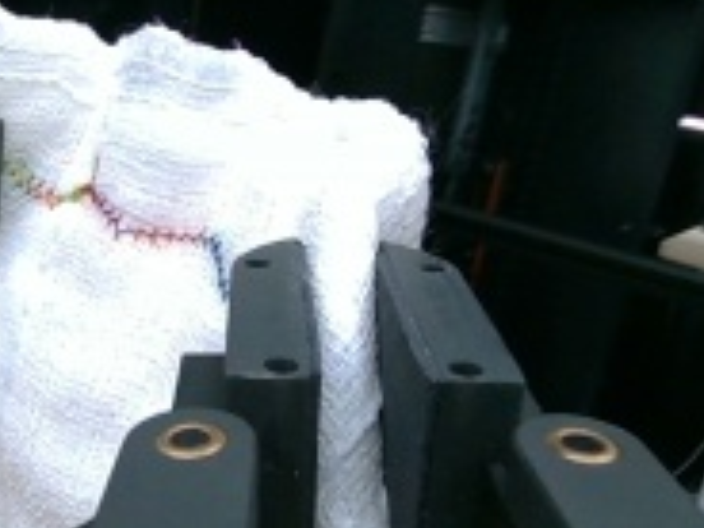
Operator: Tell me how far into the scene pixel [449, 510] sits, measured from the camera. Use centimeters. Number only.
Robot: 7.8
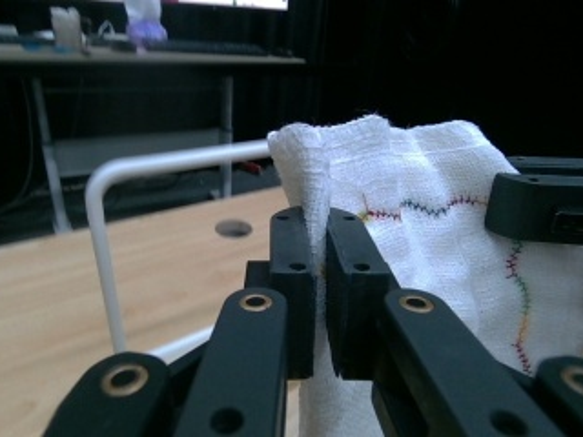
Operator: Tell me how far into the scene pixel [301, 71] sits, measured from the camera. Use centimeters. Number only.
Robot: 134.7
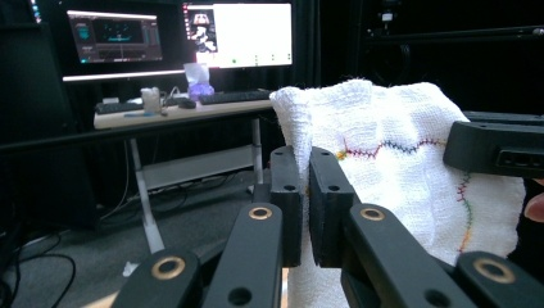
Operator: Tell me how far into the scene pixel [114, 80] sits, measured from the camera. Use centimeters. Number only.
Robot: 139.5
